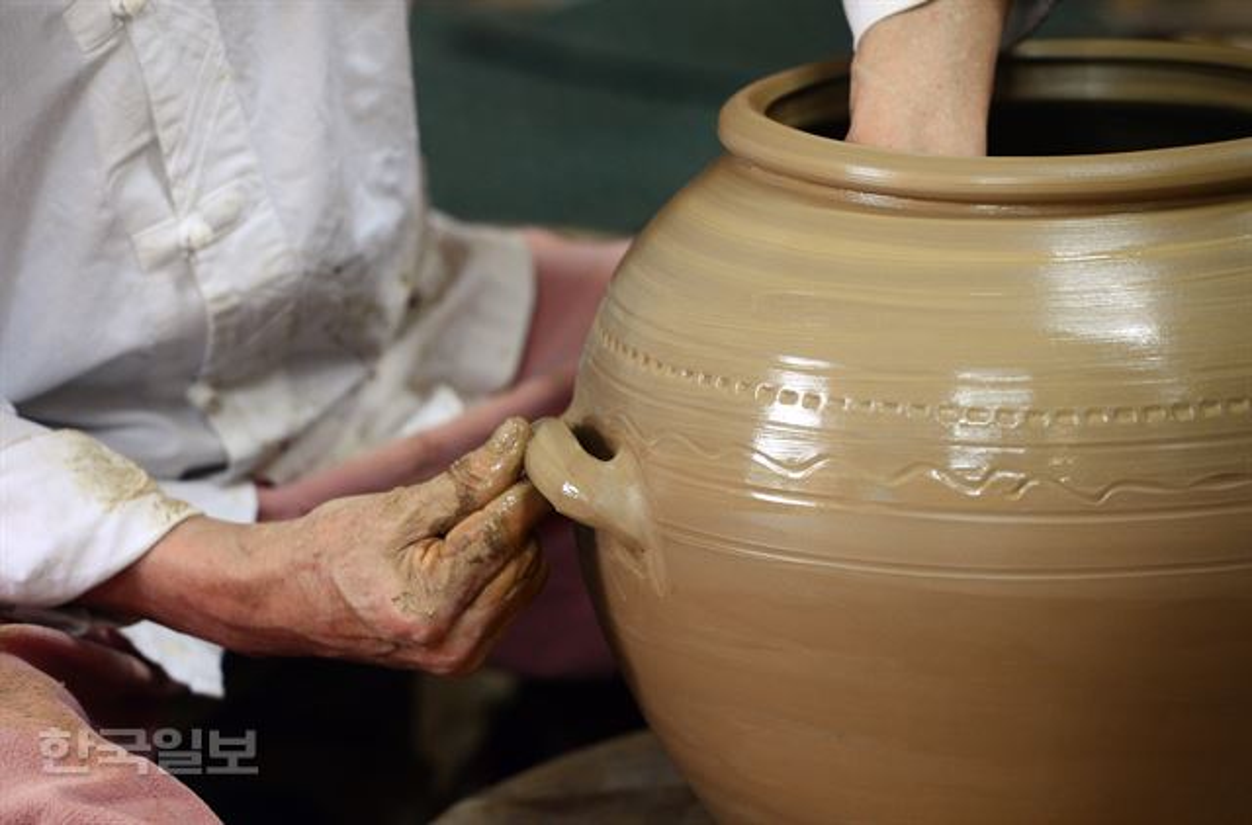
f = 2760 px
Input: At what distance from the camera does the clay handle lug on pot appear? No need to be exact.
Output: 113 cm
